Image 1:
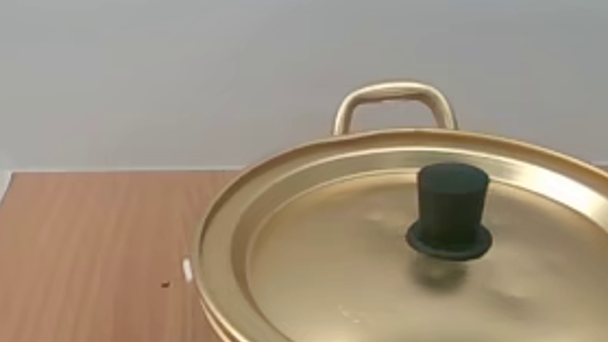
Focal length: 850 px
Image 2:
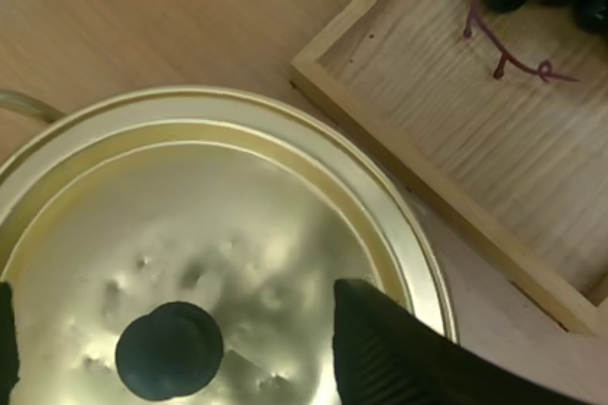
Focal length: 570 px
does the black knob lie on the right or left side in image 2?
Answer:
left
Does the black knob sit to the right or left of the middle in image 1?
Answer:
right
